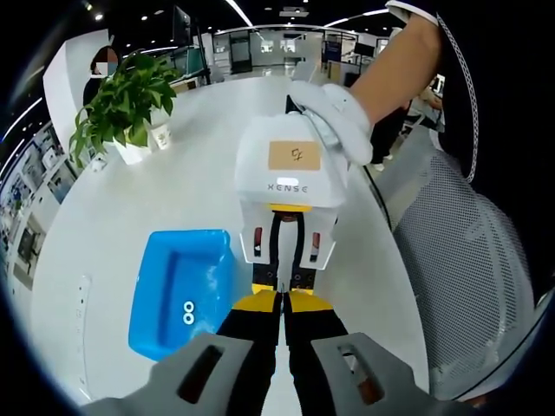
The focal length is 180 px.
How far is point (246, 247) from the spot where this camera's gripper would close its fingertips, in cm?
6.5

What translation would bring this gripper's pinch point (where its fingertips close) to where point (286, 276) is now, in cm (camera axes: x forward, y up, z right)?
(11.0, -2.9, 0.4)

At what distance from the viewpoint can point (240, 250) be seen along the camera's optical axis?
0.253 m

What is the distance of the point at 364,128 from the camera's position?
87 mm

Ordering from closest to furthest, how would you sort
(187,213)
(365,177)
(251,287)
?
(251,287), (187,213), (365,177)

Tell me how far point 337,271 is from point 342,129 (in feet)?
0.632

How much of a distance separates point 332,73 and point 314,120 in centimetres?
528.1

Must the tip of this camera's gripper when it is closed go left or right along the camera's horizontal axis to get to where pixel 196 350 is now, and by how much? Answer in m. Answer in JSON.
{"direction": "left", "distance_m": 0.033}

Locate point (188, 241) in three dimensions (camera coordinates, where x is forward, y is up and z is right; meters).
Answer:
(0.219, -0.043, -0.123)

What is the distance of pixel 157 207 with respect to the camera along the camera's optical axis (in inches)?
12.25

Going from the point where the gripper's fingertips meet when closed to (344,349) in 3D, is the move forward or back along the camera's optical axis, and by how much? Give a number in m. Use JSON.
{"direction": "back", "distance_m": 0.066}

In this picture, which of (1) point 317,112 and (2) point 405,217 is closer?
(1) point 317,112

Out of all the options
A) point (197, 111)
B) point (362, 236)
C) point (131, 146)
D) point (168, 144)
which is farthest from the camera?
point (197, 111)

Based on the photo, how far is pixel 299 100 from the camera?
0.092m

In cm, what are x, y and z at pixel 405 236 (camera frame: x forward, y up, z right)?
(26.9, -4.8, 22.1)

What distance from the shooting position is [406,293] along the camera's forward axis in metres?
0.193

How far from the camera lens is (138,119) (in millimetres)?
317

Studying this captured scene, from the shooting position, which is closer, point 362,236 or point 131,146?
point 362,236

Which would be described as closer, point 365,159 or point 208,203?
point 365,159

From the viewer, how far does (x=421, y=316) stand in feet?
0.607

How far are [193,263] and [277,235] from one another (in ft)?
0.490

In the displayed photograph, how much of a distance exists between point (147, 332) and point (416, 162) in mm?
475

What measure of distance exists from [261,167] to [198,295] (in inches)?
7.96

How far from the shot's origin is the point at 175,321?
176mm

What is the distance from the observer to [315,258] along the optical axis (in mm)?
158

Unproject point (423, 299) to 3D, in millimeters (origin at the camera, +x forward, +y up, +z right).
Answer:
(193, -139, 220)

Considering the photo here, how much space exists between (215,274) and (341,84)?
5289 millimetres
